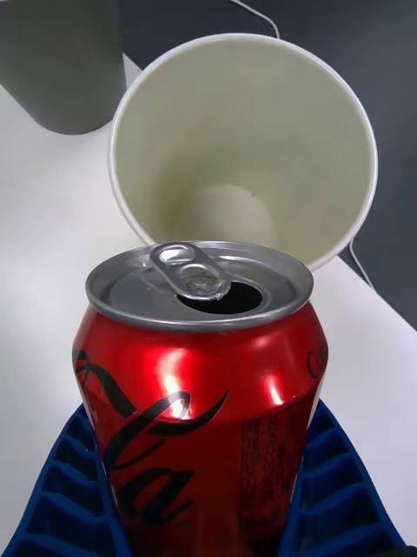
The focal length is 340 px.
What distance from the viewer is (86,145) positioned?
1.645ft

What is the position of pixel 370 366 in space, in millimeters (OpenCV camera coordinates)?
(229, 118, 469)

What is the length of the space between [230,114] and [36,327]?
1.159 feet

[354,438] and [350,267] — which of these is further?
[350,267]

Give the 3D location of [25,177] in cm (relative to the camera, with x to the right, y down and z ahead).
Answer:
(-25.9, -14.9, 48.8)

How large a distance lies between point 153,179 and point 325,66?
7.37 inches

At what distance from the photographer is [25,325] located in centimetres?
44.6

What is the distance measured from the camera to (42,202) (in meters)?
0.482

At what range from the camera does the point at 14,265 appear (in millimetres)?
461

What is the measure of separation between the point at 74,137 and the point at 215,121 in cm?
25.7

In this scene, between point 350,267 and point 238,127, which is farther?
point 350,267

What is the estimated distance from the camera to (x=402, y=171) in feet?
2.049

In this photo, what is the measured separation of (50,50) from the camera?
34.3cm

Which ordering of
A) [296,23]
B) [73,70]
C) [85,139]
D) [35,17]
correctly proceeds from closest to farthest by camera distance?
[35,17] → [73,70] → [85,139] → [296,23]

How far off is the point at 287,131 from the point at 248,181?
127 mm

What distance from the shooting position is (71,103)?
432 mm

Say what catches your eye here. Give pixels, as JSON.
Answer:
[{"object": "can", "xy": [201, 392]}]

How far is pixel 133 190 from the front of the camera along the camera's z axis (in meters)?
0.299
